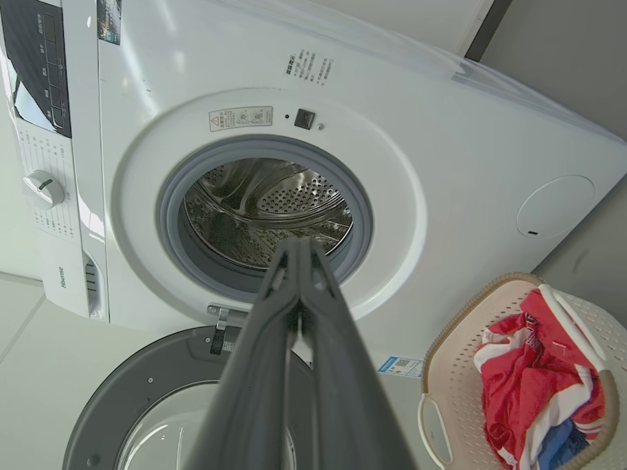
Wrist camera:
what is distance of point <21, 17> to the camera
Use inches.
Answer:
It's about 13.3 in away.
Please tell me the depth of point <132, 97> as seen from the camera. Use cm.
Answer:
Point <132, 97> sits about 38.3 cm away.
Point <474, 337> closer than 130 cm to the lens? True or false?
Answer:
true
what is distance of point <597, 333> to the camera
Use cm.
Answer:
39.9 cm.
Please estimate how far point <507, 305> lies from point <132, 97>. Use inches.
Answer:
Close to 23.7 in.
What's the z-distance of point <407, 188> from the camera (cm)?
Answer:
It's about 49.7 cm away.
